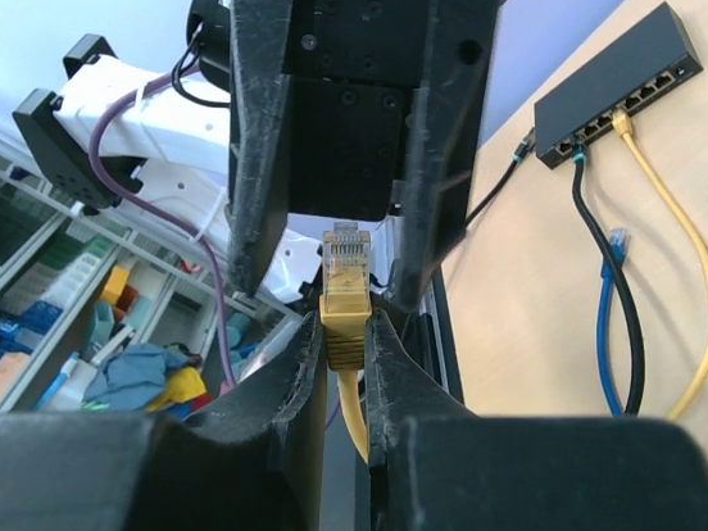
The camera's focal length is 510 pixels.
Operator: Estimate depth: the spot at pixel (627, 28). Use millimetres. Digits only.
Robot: 540
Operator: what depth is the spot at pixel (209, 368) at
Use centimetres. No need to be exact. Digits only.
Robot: 203
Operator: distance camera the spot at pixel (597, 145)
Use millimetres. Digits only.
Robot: 483
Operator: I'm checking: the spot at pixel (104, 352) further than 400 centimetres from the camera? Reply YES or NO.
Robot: NO.
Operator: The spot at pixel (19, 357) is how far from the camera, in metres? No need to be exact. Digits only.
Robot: 1.68
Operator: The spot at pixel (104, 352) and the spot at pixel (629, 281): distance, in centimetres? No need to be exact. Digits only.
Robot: 191
